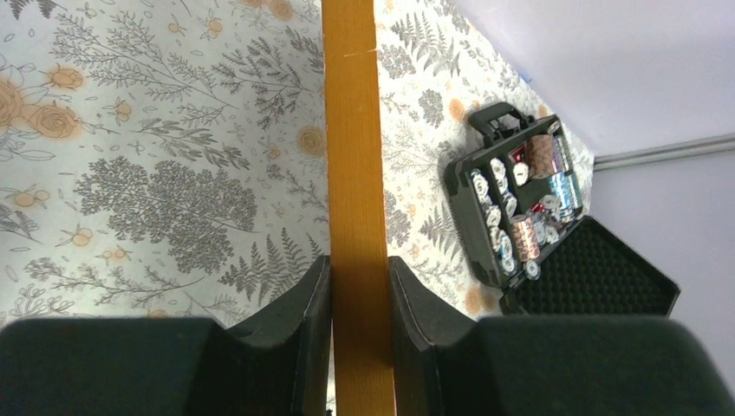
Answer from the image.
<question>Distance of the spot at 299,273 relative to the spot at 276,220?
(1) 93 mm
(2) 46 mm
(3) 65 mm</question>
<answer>3</answer>
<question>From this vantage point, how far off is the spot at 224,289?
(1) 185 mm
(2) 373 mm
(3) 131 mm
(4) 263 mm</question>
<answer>2</answer>
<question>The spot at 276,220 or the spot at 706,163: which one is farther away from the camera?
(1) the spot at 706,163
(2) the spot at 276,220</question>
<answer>1</answer>
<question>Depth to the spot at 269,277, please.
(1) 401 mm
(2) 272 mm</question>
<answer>1</answer>
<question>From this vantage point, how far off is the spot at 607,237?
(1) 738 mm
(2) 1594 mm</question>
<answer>1</answer>
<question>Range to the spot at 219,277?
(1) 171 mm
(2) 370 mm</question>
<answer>2</answer>
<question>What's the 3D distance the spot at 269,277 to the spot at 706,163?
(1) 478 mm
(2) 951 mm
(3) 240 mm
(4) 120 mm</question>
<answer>2</answer>
